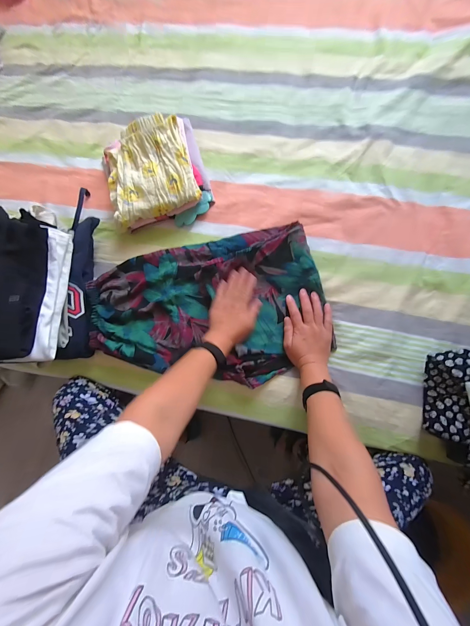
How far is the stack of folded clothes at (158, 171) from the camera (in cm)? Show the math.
Endpoints: (134, 120), (160, 219)
Physical span ≈ 24.8 cm
Span in the image = √((160 − 134)² + (219 − 120)²) = 102 px
Focal length ≈ 240 px
Depth = focal length × physical span / span in the image = 240 × 24.8 / 102 = 58.4 cm
